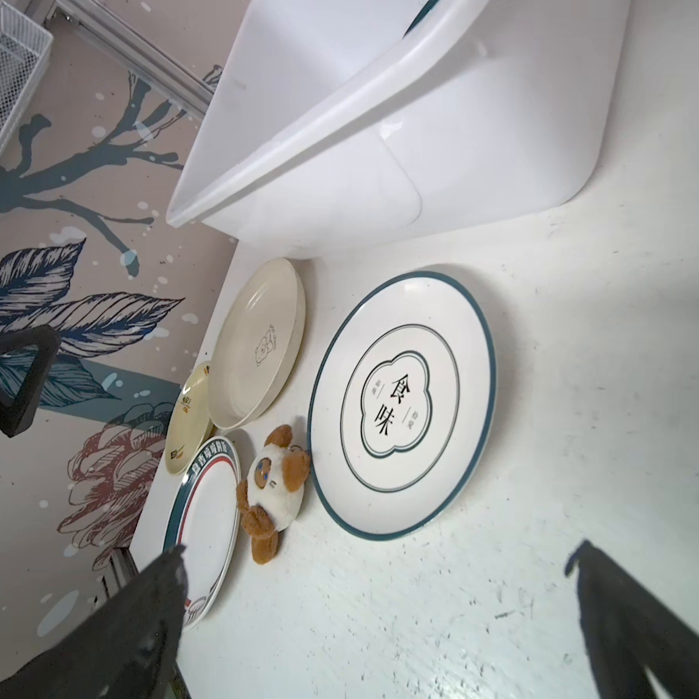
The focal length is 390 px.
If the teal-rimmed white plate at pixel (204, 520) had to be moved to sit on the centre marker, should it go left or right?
right

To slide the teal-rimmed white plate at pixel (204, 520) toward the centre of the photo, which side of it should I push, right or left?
left

